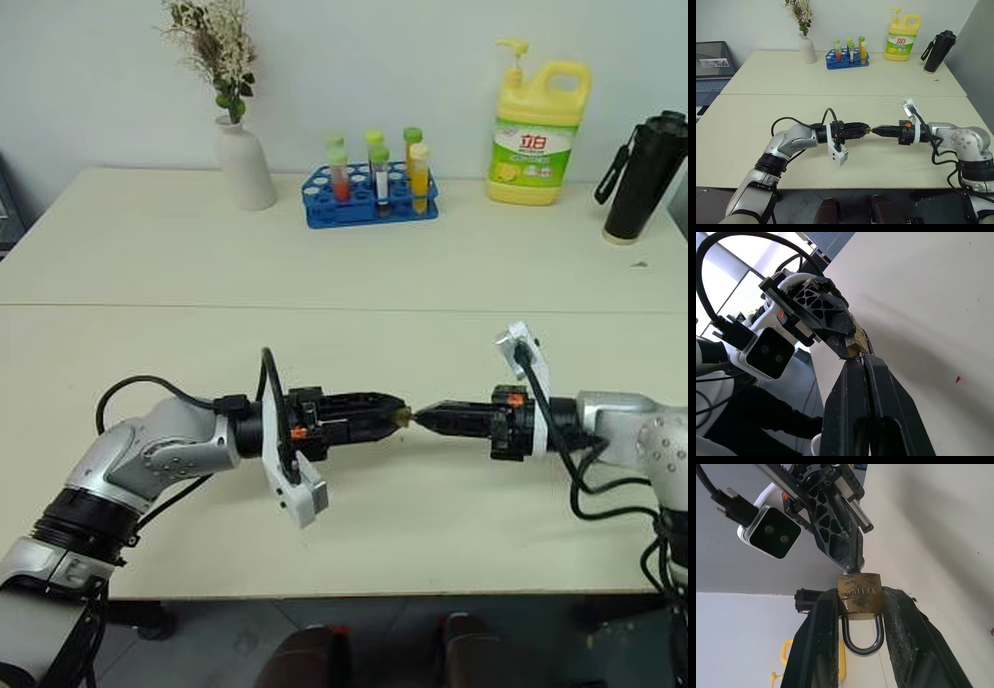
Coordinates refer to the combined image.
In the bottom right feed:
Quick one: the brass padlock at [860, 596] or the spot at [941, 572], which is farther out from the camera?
the spot at [941, 572]
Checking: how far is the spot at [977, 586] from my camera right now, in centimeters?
Close to 14.5 centimeters.
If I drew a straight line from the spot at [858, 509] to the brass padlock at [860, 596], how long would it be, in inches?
Approximately 3.3 inches.
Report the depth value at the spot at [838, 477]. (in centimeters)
Estimated at 12.6 centimeters.
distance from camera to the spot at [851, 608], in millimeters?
I'd say 91 millimeters.
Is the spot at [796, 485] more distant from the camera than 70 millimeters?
yep
